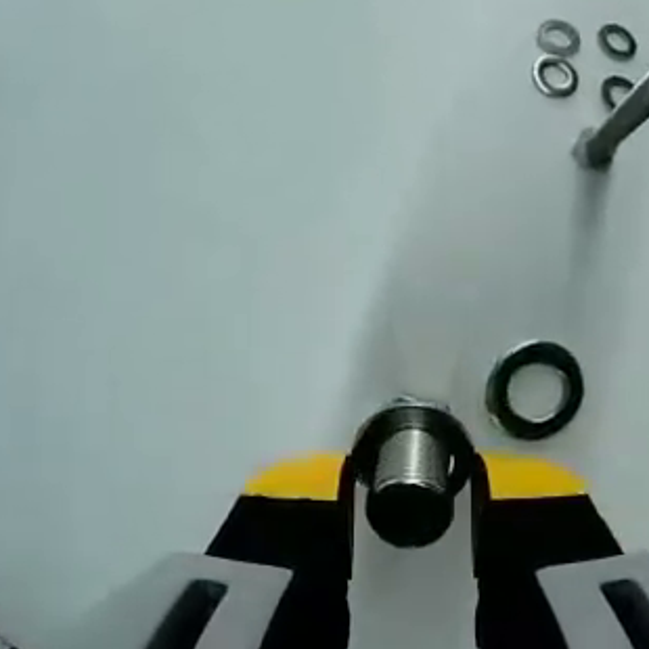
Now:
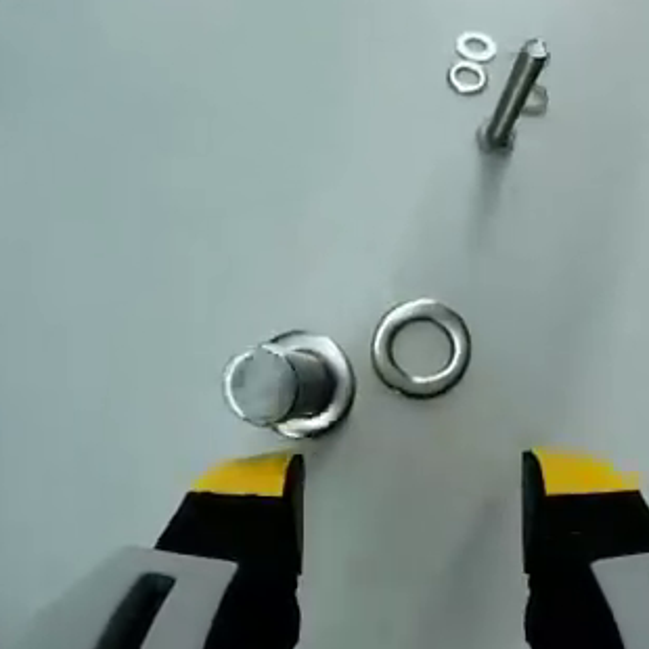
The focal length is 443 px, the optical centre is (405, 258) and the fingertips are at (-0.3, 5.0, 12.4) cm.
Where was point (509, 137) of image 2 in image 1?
[612, 151]
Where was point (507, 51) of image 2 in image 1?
[592, 44]
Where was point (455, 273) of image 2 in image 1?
[562, 308]
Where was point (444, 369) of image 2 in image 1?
[558, 408]
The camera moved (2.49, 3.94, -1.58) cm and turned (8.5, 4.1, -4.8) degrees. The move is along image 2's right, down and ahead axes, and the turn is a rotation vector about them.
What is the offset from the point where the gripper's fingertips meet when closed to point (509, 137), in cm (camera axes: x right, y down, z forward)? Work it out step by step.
Same point in image 1: (612, 151)
Lens distortion: significant, but it mostly cancels in the depth
Corrected for the turn = (612, 151) rotated by (-8.5, -4.1, 4.8) degrees = (576, 236)
Disparity in y = 236 - 137 = 99 px
Pixels from centre = 236 - 258 = -22 px
Depth = (focal length * move down - pixels from centre * move ahead) / disparity = (443 * 3.94 - (-22) * (-1.58)) / 99 = (1745.42 - 34.76) / 99 = 1710.66 / 99 = 17.3 cm
Right of the camera ≈ 4.3 cm
Down from the camera ≈ -5.0 cm
Offset = (right, down, depth) - fingertips = (4.3, -5.0, 17.3) - (-0.3, 5.0, 12.4) = (4.6, -10.0, 4.9) cm
Between the fingers? no
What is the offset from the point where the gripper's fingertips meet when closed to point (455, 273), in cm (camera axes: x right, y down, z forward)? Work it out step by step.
Same point in image 1: (562, 308)
Lens distortion: small
Corrected for the turn = (562, 308) rotated by (-8.5, -4.1, 4.8) degrees = (524, 386)
Disparity in y = 386 - 273 = 113 px
Pixels from centre = 386 - 258 = 128 px
Depth = (focal length * move down - pixels from centre * move ahead) / disparity = (443 * 3.94 - 128 * (-1.58)) / 113 = (1745.42 - (-202.24)) / 113 = 1947.66 / 113 = 17.2 cm
Right of the camera = (x - centre x) * depth / focal length = (455 - 405) * 17.2 / 443 = 1.9 cm
Down from the camera = (y - centre y) * depth / focal length = (273 - 258) * 17.2 / 443 = 0.6 cm
Offset = (right, down, depth) - fingertips = (1.9, 0.6, 17.2) - (-0.3, 5.0, 12.4) = (2.2, -4.4, 4.8) cm
Between the fingers? no
